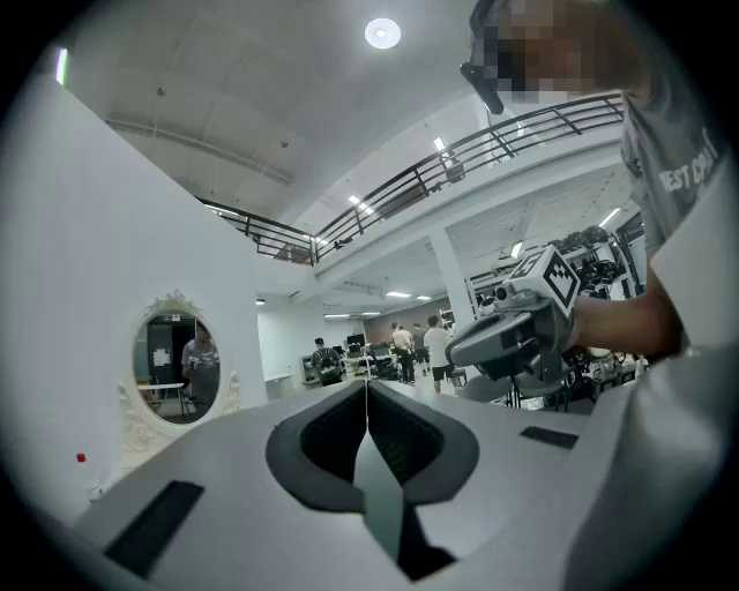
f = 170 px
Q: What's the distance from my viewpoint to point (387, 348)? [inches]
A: 203.9 in
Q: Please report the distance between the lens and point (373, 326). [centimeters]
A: 535.1 cm
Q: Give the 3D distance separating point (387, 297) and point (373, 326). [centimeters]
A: 107.8 cm
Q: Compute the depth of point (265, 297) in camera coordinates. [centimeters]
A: 337.2 cm
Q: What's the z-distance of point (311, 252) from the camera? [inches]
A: 139.4 in
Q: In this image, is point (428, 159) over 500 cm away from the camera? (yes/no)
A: No
